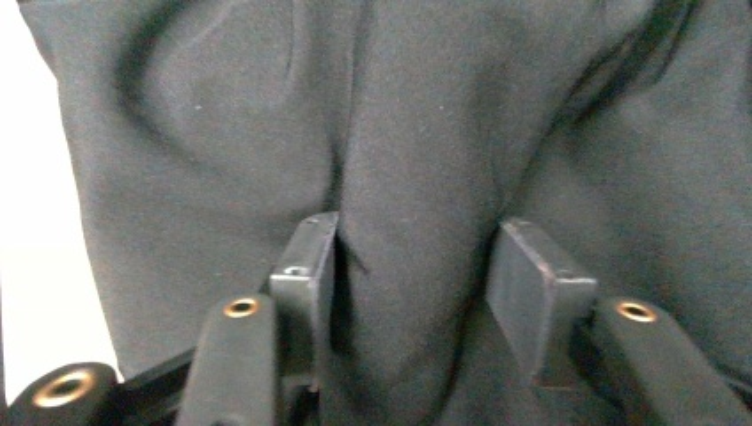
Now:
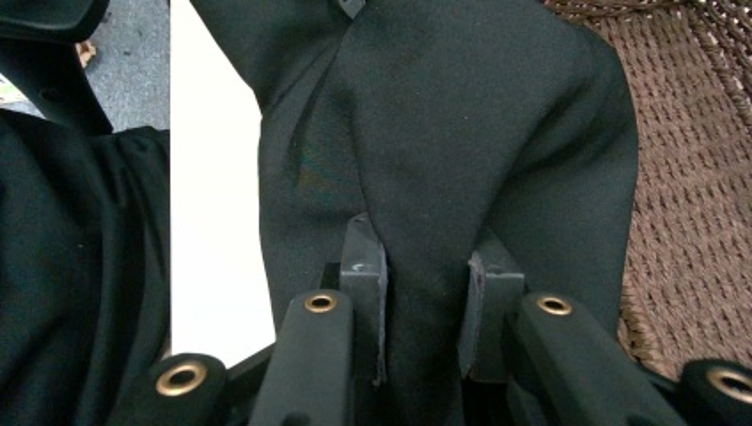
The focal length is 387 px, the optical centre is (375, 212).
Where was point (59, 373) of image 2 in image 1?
out of view
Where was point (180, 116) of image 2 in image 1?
out of view
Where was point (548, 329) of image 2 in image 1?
on the gripper
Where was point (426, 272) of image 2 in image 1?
moved
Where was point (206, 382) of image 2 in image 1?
on the gripper
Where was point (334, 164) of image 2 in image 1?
moved
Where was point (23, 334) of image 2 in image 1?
out of view
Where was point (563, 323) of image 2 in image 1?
on the gripper
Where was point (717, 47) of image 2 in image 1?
out of view
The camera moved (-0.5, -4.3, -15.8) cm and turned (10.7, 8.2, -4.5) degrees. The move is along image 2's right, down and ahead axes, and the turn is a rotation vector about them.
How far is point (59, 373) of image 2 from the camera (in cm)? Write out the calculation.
Same point in image 1: out of view, so can't triangulate
Depth by eye ≈ 26.7 cm
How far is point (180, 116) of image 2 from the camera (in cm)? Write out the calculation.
Same point in image 1: out of view, so can't triangulate
Depth by eye ≈ 31.4 cm
